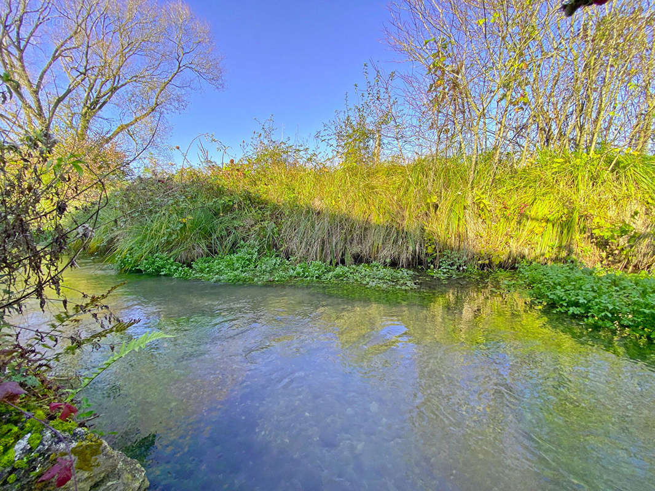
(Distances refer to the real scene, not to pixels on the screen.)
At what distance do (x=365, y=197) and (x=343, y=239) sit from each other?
1.01 meters

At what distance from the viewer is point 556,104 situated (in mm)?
6590

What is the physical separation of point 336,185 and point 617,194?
469cm

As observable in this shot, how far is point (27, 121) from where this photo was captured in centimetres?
351

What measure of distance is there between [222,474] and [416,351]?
1.78 meters

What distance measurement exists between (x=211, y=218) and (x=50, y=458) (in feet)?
19.8

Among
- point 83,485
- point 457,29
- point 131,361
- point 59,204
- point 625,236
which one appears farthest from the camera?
point 457,29

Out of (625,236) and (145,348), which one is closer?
(145,348)

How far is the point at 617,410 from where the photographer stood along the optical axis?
1996mm

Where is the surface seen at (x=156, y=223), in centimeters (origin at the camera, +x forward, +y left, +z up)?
(641, 337, 43)

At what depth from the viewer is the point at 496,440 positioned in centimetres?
175

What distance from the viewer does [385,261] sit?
239 inches

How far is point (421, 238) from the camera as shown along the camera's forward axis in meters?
6.07

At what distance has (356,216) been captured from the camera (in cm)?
632

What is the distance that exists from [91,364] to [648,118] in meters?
8.68

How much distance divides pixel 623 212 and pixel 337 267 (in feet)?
15.0

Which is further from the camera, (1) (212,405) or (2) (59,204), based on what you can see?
(1) (212,405)

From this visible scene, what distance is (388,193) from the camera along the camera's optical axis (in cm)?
643

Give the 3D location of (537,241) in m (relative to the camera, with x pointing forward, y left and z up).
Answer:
(5.53, -3.58, 0.07)

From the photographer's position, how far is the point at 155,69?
1809 cm

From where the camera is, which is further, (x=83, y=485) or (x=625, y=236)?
(x=625, y=236)

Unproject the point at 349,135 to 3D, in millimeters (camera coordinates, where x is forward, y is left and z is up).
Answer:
(7215, -499, 2453)

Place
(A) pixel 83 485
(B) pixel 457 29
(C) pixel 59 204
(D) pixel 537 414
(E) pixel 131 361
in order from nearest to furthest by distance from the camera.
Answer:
(A) pixel 83 485, (C) pixel 59 204, (D) pixel 537 414, (E) pixel 131 361, (B) pixel 457 29
